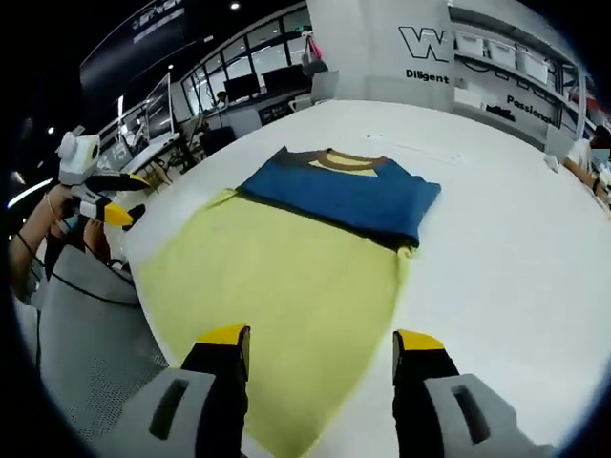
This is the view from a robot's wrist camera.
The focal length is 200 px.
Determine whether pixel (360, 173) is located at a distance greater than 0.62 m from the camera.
no

